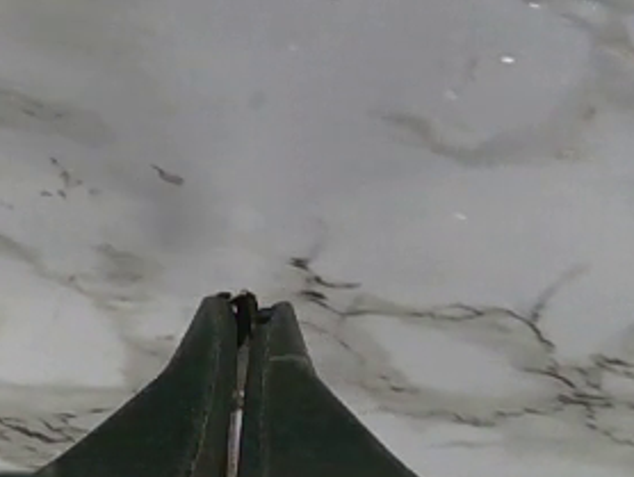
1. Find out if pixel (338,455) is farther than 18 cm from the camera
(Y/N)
N.
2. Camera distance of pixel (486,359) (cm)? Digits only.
20.3
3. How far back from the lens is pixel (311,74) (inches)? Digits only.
5.7
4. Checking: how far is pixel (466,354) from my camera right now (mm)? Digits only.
201
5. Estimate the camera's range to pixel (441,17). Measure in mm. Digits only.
137
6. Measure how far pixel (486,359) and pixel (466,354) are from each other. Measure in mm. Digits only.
5
